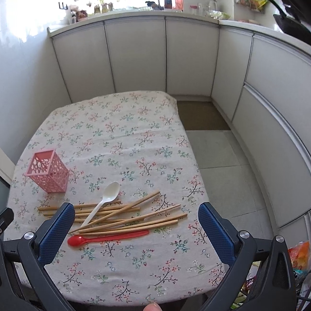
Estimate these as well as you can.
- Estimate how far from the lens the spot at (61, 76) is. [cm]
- 85.1 cm
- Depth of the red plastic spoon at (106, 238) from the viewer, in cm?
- 27.1 cm
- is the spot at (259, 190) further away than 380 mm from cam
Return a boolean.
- true
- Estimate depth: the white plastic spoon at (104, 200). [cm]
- 32.1 cm
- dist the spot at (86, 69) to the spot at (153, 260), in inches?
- 46.8 in
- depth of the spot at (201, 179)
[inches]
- 15.0 in
